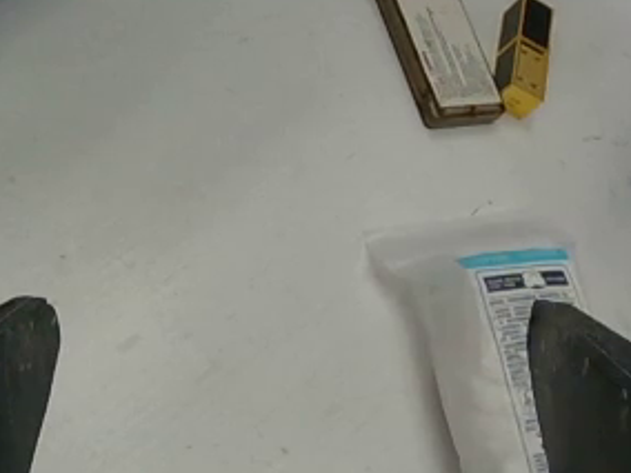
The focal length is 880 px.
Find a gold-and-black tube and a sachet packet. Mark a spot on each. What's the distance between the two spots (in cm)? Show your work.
Gold-and-black tube: pixel (525, 49), depth ~ 50.0 cm
Sachet packet: pixel (481, 371), depth ~ 38.1 cm
Offset across the image ~ 17.1 cm
Depth offset = 50.0 - 38.1 = 11.9 cm
Distance = sqrt(offset across the image**2 + depth offset**2) = sqrt(17.1**2 + 11.9**2) = 20.8 cm
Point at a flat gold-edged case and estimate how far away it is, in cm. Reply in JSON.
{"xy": [425, 21], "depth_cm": 48.7}
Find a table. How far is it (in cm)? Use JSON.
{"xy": [203, 238], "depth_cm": 38.5}
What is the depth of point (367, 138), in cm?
45.0
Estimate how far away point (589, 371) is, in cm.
11.6
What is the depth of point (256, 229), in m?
0.399
